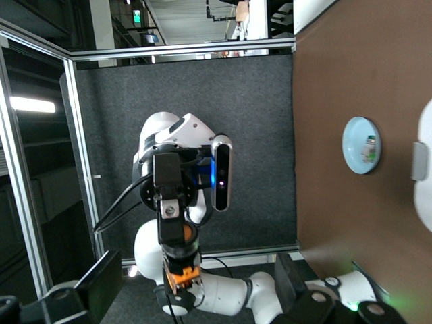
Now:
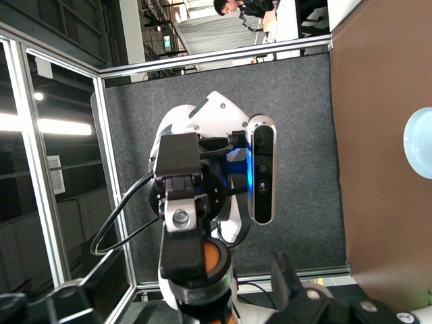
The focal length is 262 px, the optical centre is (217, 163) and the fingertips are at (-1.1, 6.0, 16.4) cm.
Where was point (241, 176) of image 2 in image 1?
[207, 176]
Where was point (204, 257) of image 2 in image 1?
[183, 232]
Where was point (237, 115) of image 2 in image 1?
[205, 131]
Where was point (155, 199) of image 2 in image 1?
[146, 194]
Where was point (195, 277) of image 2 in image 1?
[179, 243]
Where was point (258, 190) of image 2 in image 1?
[218, 187]
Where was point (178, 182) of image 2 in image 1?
[168, 189]
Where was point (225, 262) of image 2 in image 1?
[194, 235]
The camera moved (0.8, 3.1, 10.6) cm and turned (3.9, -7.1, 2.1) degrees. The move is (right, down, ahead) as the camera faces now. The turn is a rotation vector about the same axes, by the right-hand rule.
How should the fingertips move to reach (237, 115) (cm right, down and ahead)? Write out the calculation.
Same point in image 1: (205, 131)
Lens distortion: small
Corrected for the turn = (205, 131) rotated by (-3.9, 7.1, -2.1) degrees = (237, 149)
Shift in y = 149 − 115 = 34 px
Pixels from centre = 149 − 163 = -14 px
Depth = (focal length × move down − pixels from centre × move ahead) / shift = (262 × 3.1 − (-14) × 10.6) / 34 = (812.2 − (-148.4)) / 34 = 960.6 / 34 = 28.3 cm
Right of the camera = (x − centre x) × depth / focal length = (237 − 217) × 28.3 / 262 = 2.2 cm
Down from the camera = (y − centre y) × depth / focal length = (115 − 163) × 28.3 / 262 = -5.2 cm
Offset = (right, down, depth) − fingertips = (2.2, -5.2, 28.3) − (-1.1, 6.0, 16.4) = (3.3, -11.2, 11.9) cm
Is that point where the fingertips would close? no
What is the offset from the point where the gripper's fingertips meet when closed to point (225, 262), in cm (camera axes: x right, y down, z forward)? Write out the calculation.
Same point in image 1: (194, 235)
Lens distortion: small
Corrected for the turn = (194, 235) rotated by (-3.9, 7.1, -2.1) degrees = (229, 255)
Shift in y = 255 − 262 = -7 px, too small to triangulate
Depth ≈ 17.8 cm
Right of the camera = (x − centre x) × depth / focal length = (225 − 217) × 17.8 / 262 = 0.5 cm
Down from the camera = (y − centre y) × depth / focal length = (262 − 163) × 17.8 / 262 = 6.7 cm
Offset = (right, down, depth) − fingertips = (0.5, 6.7, 17.8) − (-1.1, 6.0, 16.4) = (1.6, 0.7, 1.4) cm
Is that point where the fingertips would close? maybe
